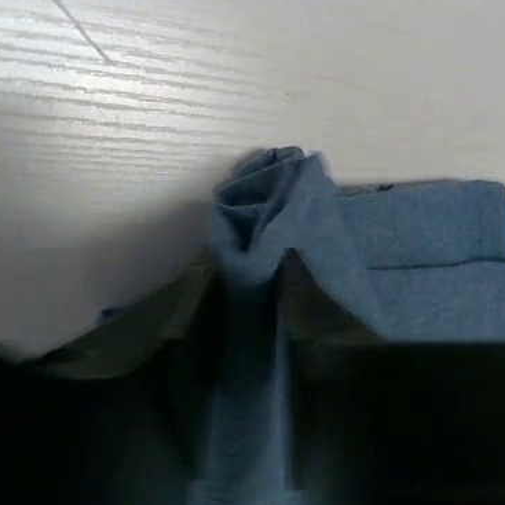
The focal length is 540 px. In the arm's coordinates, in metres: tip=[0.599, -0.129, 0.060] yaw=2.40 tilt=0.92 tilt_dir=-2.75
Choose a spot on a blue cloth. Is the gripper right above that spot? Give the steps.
Blue cloth: pixel (380, 251)
Going straight down, the gripper lands at: (248, 258)
Gap right in the image ≈ 0.064 m
Gap up in the image ≈ -0.006 m
Image right, in the arm's axes = (cos(yaw), sin(yaw)) = (cos(2.40), sin(2.40)) = (-0.737, 0.675)
Image up, in the arm's axes = (-sin(yaw), cos(yaw)) = (-0.675, -0.737)
Move = gap right × image right + gap up × image up = 0.064 × (-0.737, 0.675) + (-0.006) × (-0.675, -0.737) = (-0.043, 0.048) m
Goal = tip + move = (0.599, -0.129) + (-0.043, 0.048) = (0.556, -0.081) m
Distance to move = √((-0.043)² + 0.048²) = 0.064 m
Lined up (within 0.02 m)? 0.064 ≥ 0.02, so no
